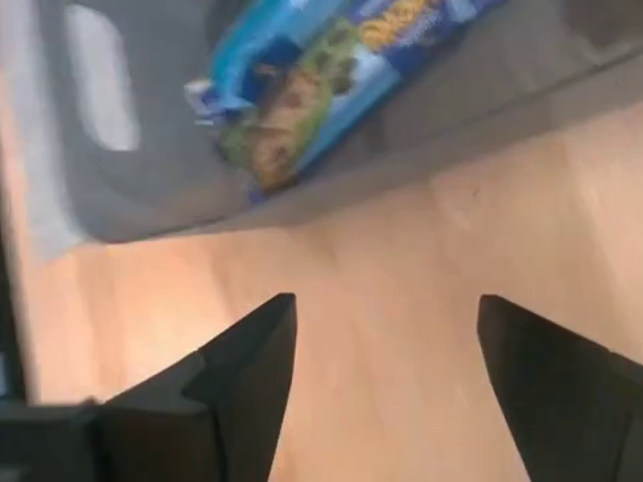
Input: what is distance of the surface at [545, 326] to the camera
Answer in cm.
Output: 8.0
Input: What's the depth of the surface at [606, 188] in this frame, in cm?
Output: 14.0
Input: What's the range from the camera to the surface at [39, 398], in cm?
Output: 28.8
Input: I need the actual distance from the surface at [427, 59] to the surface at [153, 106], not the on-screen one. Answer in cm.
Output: 15.2
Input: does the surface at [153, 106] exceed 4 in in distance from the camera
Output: yes
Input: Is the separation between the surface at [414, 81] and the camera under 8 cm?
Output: no
